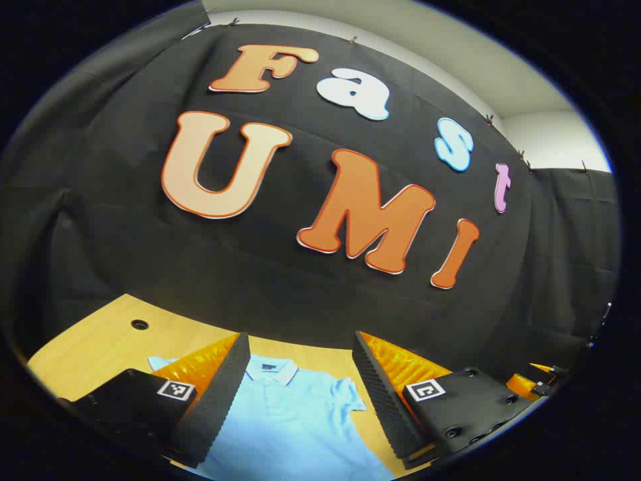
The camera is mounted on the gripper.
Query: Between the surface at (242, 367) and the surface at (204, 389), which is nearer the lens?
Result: surface at (204, 389)
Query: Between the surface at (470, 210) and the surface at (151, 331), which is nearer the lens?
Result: surface at (151, 331)
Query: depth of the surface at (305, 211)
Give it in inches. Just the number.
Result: 22.4
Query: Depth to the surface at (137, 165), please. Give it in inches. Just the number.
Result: 17.0
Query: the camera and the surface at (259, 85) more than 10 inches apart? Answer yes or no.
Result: yes
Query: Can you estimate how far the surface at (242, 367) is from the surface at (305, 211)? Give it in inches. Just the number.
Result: 19.5
